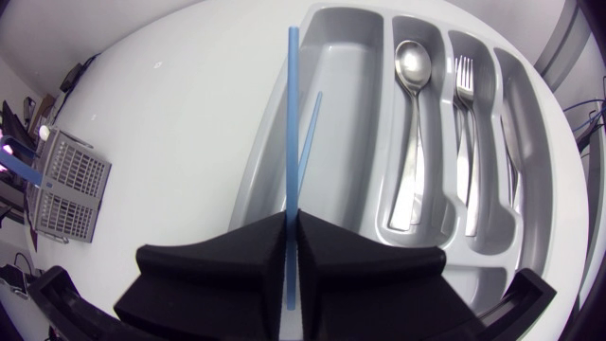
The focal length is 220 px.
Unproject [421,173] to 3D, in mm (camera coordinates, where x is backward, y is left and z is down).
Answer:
(-163, -110, 12)

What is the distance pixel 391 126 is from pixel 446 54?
11.5 cm

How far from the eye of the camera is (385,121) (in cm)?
13.6

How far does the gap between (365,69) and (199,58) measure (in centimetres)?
25.6

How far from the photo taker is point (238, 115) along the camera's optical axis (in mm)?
230

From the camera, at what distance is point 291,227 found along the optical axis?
95mm

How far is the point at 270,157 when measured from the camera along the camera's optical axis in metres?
0.16

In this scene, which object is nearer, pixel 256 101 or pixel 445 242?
pixel 445 242

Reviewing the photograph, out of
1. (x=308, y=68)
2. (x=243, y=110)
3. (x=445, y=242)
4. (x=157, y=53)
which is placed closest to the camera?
(x=445, y=242)

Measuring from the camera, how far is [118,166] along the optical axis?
24.9 centimetres

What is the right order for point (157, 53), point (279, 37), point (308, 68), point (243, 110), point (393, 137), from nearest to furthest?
1. point (393, 137)
2. point (308, 68)
3. point (243, 110)
4. point (279, 37)
5. point (157, 53)

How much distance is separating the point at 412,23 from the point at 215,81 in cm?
25.5

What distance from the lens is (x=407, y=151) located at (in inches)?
6.67

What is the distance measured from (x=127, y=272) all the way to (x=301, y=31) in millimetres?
344

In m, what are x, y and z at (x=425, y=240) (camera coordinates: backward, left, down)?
(-0.139, -0.104, 0.064)

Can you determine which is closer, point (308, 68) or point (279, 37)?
point (308, 68)

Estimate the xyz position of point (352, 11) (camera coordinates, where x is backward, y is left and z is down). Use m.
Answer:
(-0.191, -0.064, -0.163)

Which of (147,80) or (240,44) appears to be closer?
(240,44)

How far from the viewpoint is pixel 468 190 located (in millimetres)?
148

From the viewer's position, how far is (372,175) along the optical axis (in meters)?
0.13

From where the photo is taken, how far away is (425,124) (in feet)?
0.58

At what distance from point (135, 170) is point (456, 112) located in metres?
0.40

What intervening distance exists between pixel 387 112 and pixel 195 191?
7.52 inches
